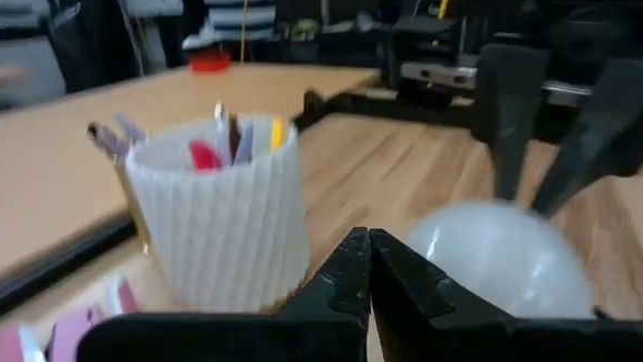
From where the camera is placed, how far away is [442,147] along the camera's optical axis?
1.705 ft

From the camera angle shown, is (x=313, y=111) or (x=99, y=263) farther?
(x=313, y=111)

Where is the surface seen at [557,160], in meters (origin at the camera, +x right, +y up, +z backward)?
(0.092, 0.008, -0.136)

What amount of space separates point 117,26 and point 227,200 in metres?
4.523

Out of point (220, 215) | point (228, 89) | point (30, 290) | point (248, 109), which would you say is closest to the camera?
point (220, 215)

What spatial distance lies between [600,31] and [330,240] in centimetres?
25.4

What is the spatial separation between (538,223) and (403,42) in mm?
129

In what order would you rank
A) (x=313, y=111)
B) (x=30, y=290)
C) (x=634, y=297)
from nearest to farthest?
(x=634, y=297)
(x=30, y=290)
(x=313, y=111)

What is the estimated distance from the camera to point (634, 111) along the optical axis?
5.27 inches

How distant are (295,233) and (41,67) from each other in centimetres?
370.6

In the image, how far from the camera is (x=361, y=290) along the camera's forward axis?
6.6 centimetres

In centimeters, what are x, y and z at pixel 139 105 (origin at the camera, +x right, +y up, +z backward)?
(-43.8, 18.1, -85.4)

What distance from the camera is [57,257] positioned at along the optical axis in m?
0.321

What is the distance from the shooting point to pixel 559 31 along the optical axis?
0.525 feet

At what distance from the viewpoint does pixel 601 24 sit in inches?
5.97

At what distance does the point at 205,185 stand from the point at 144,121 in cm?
62.4

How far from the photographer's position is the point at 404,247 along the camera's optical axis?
0.291ft

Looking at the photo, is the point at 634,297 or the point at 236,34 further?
the point at 236,34

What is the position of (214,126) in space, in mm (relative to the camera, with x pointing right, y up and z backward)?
(-85, 43, -284)

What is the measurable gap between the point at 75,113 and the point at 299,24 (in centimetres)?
186.2

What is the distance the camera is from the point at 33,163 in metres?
0.572

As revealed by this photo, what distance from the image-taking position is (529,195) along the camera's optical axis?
39.4cm
